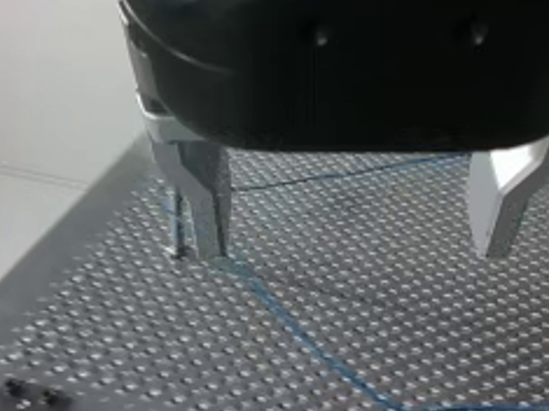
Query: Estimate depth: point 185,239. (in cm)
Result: About 71.2 centimetres.
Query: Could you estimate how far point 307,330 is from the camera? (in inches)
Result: About 24.3 inches.
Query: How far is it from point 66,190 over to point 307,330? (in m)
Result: About 1.463 metres.
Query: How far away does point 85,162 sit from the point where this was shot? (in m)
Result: About 1.895 metres.
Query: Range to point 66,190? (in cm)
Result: About 194.7 centimetres.
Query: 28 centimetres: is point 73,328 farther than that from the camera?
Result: Yes.
